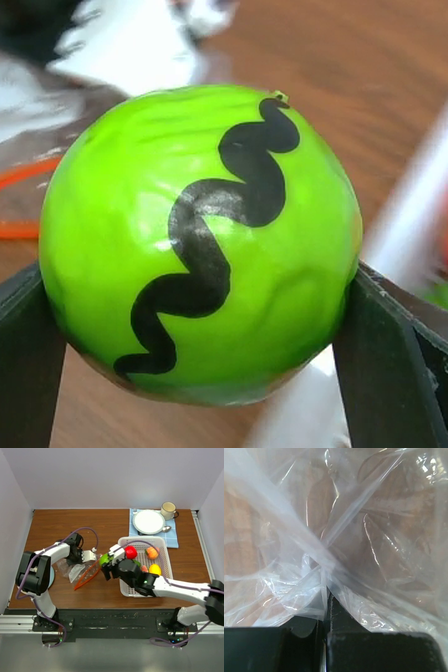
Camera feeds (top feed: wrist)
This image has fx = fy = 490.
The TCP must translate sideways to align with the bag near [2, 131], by 13 cm to the left.
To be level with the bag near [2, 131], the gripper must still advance 16 cm.
